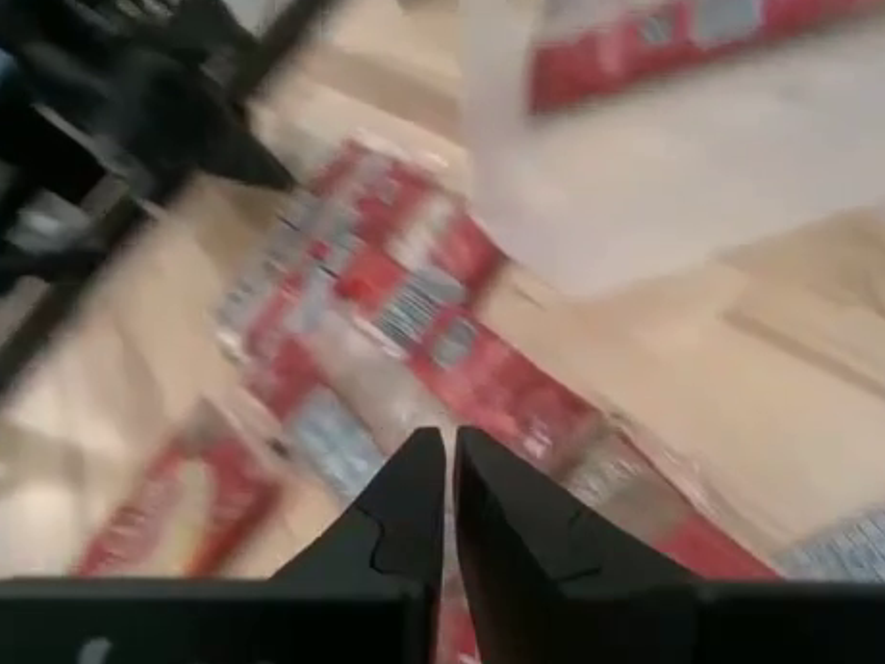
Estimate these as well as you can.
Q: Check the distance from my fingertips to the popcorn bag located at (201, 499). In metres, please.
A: 0.274
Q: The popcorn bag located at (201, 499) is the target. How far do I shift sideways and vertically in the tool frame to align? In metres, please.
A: left: 0.117, down: 0.145
